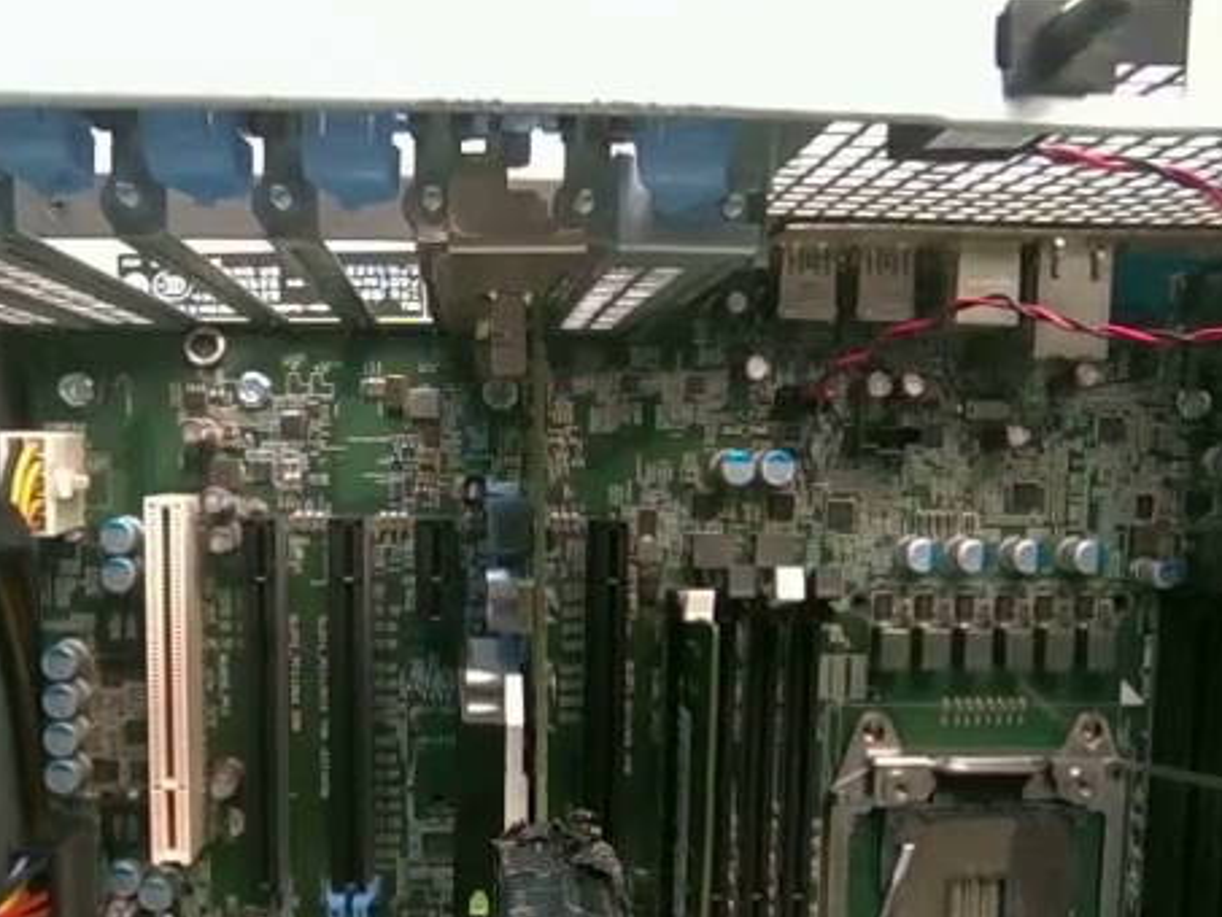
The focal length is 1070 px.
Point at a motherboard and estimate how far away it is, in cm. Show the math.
Position in the image: (387, 602)
Opposite edges: (44, 623), (1155, 657)
Size in pixels = sqrt((1155 - 44)**2 + (657 - 623)**2) = 1112 px
Actual size ~ 27.4 cm
Distance = focal length * actual size / size in pixels = 1070 * 27.4 / 1112 = 26.4 cm
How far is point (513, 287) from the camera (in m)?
0.178
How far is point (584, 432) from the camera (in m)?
0.256
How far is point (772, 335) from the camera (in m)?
0.253
